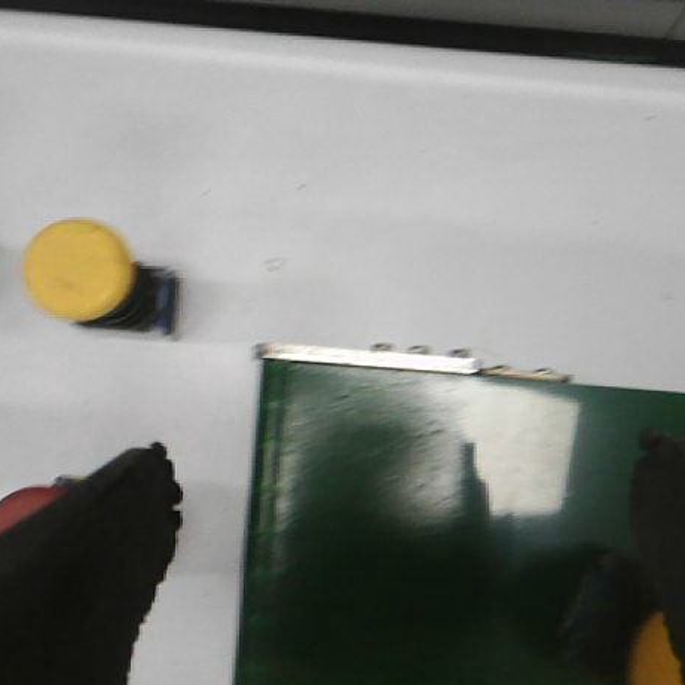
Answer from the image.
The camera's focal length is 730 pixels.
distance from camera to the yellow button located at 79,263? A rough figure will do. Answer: The yellow button located at 79,263 sits about 10 in away.
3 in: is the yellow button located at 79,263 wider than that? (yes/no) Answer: No
